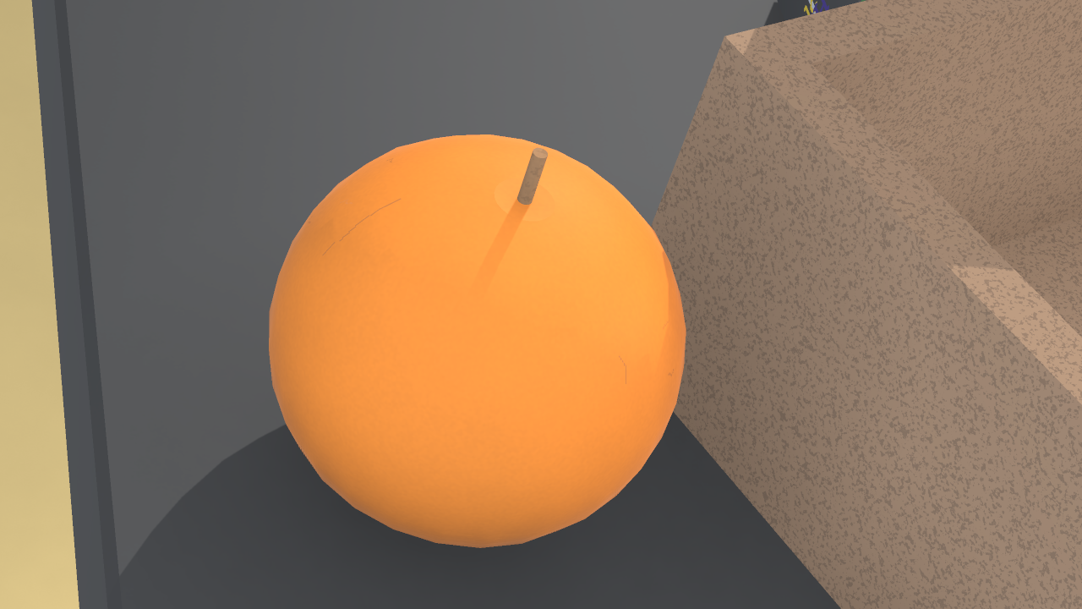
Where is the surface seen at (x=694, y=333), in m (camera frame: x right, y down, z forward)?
(0.028, 0.005, 0.469)

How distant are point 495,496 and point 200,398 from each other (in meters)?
0.070

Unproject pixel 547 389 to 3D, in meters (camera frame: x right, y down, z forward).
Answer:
(0.001, 0.013, 0.400)

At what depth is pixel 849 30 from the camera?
1.484 feet

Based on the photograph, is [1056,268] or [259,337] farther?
[1056,268]

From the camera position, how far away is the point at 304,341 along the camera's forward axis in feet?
1.346

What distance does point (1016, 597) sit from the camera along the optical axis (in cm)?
41.8

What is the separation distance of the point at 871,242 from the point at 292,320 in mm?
97

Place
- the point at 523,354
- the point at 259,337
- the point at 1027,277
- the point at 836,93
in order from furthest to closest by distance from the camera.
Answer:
1. the point at 1027,277
2. the point at 259,337
3. the point at 836,93
4. the point at 523,354

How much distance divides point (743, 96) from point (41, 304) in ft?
3.038

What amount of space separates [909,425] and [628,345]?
5.4 centimetres

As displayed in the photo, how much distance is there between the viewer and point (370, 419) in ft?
1.324

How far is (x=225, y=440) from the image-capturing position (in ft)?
1.463

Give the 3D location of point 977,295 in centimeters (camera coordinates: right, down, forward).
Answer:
(7.0, -0.1, 40.8)

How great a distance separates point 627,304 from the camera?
0.409 metres

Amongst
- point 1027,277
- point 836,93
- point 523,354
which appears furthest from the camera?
point 1027,277

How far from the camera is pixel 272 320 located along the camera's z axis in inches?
16.73

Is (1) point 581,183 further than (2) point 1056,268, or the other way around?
(2) point 1056,268

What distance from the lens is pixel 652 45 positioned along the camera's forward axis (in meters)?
0.563

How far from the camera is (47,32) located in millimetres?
532

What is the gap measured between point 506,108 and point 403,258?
0.136 m

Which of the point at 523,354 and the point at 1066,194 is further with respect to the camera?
the point at 1066,194

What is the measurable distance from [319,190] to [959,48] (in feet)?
0.418
